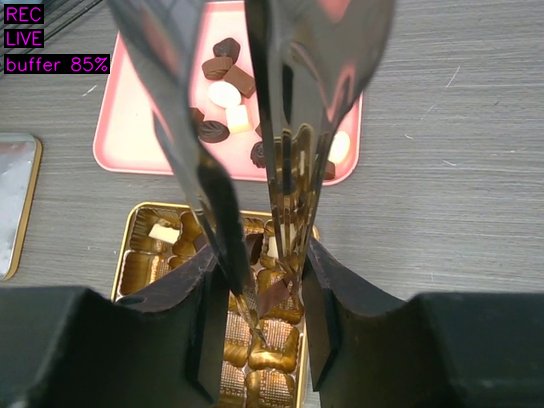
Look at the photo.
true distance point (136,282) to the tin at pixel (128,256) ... 33 mm
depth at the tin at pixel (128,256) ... 317 mm
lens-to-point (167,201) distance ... 375 mm
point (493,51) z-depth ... 345 mm
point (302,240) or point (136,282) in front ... point (302,240)
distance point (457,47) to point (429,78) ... 46 mm
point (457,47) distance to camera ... 352 mm
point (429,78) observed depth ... 351 mm
